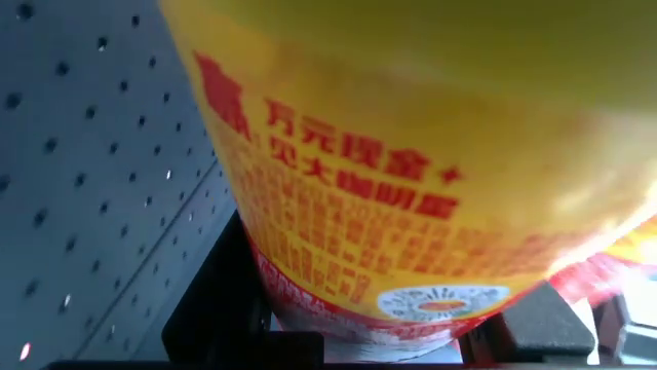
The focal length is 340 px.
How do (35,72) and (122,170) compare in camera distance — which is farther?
(122,170)

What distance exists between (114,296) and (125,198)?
63 mm

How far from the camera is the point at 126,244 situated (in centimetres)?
21.1

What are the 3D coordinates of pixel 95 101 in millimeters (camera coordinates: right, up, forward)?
(-115, 45, 166)

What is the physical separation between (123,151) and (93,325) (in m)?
0.105

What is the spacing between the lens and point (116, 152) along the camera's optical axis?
188mm

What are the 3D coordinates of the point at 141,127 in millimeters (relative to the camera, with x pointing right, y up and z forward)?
(-112, 38, 201)

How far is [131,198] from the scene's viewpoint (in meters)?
0.207

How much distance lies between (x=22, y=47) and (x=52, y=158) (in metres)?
0.047

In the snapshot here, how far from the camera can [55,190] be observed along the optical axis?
156 mm

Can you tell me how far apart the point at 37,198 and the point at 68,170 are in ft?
0.060

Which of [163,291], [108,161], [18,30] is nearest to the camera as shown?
[18,30]

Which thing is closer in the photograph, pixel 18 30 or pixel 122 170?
pixel 18 30

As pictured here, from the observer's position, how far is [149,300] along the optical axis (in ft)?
0.808

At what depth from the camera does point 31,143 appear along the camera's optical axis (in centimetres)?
14.1

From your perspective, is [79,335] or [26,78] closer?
[26,78]

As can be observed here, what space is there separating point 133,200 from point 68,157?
5.5cm

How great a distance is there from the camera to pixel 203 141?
10.75 inches

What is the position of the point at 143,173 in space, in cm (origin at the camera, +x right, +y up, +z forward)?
(-11.6, 1.2, 21.2)

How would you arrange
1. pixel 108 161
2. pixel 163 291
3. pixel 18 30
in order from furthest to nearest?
1. pixel 163 291
2. pixel 108 161
3. pixel 18 30

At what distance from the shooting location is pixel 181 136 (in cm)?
24.2

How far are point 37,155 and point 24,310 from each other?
0.239 feet

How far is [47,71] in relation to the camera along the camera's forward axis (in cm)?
14.0
